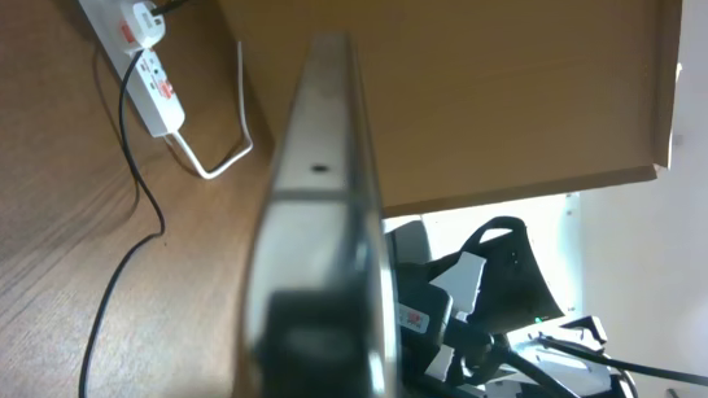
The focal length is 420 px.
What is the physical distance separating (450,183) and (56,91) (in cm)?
74.8

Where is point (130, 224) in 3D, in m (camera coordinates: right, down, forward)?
(-0.236, 0.027, 0.434)

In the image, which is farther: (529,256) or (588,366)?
(588,366)

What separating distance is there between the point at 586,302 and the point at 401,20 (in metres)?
3.06

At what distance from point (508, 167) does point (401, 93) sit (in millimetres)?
279

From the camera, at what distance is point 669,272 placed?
292.9 centimetres

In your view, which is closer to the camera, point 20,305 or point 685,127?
point 20,305

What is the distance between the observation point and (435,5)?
76.0 cm

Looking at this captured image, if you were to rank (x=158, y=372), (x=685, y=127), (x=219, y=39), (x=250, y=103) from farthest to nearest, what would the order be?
(x=685, y=127) > (x=250, y=103) > (x=219, y=39) > (x=158, y=372)

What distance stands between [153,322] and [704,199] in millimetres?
3262

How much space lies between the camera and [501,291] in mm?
258

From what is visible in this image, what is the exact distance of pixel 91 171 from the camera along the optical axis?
39.7cm

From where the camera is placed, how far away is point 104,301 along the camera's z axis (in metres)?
0.38

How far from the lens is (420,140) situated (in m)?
0.90

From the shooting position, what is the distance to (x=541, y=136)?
33.79 inches

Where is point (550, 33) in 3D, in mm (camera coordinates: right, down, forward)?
(351, -298, 759)

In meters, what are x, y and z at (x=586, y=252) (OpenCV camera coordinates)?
(1.602, 0.366, 2.954)

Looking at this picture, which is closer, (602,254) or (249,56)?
(249,56)

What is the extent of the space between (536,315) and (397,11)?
2.186 ft

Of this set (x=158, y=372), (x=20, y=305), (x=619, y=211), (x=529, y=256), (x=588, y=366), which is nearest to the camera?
(x=529, y=256)

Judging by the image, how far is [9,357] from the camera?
287mm

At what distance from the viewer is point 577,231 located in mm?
2891

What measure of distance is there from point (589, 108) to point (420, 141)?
0.33 m
